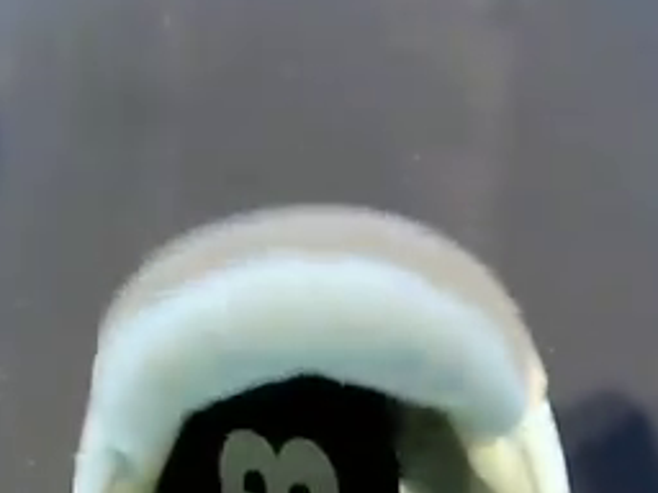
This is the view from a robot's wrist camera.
Out of pixel (610, 376) and pixel (646, 32), which one is the farther away? Answer: pixel (646, 32)
Which is farther from the spot the photo was taken from, pixel (199, 237) or pixel (574, 93)? Answer: pixel (574, 93)
Tell me the distance from the viewpoint to pixel (561, 211). Give it in millimeters. Roughly is fine. Answer: 181
Camera-to-pixel (8, 232) range? Give it in millimeters. Roughly is fine. Answer: 167
How far is pixel (469, 201) from me, looking through this camera? Give it in millimeters. Roughly is fine. Answer: 179
Between pixel (610, 376) and pixel (574, 93), how far is it? Give it in millimeters. Roughly is fine. Answer: 109
How long would a straight line from pixel (646, 32) to pixel (8, 232) be? Give it in millimeters. Roughly is fine. Answer: 288
